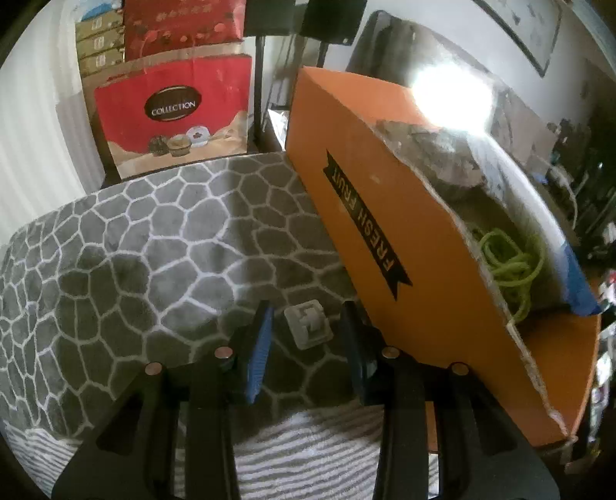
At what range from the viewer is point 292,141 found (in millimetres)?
214

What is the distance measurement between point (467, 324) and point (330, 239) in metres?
0.122

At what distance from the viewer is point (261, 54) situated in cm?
52.6

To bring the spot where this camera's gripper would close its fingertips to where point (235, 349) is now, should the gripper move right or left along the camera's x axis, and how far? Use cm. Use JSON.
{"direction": "left", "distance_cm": 2.6}

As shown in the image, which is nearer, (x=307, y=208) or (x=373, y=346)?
(x=373, y=346)

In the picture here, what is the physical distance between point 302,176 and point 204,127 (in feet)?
1.218

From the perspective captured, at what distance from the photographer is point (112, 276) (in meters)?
0.126

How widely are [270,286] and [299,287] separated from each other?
0.018m

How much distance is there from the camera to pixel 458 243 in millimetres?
64

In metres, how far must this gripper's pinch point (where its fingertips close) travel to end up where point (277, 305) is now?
0.019

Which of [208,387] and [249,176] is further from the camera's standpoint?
[249,176]

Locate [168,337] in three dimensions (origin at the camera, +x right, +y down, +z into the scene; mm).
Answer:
(-79, 52, 115)

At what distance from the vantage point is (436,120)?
10.14 inches

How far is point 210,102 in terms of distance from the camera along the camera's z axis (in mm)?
391

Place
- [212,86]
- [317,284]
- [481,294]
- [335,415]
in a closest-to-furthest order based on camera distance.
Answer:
[481,294]
[335,415]
[317,284]
[212,86]

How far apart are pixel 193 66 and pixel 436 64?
0.792 meters

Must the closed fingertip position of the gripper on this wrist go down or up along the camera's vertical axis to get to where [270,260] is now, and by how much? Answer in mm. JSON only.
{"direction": "up", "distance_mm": 26}

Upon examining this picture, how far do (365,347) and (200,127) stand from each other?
517 millimetres

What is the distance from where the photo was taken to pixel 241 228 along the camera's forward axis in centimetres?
16.9

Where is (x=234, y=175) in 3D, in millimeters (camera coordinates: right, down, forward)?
(-64, -66, 201)

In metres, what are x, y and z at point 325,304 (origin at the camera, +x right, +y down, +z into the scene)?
(0.012, 0.035, 0.145)

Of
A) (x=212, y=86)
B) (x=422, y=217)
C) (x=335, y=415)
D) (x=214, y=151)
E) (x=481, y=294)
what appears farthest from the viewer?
(x=214, y=151)

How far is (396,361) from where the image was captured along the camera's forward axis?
0.237ft

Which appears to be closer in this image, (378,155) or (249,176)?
(378,155)

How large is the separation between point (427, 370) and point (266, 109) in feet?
3.272

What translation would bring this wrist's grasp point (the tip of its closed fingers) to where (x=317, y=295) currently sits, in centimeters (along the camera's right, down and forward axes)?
(0.8, -0.5, 1.7)

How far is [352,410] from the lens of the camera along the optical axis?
10.8 centimetres
